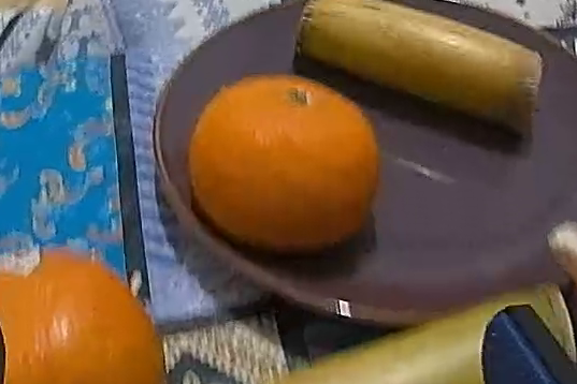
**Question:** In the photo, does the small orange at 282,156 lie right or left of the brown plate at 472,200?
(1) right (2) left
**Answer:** 2

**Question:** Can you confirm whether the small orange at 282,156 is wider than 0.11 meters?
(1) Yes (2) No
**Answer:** 2

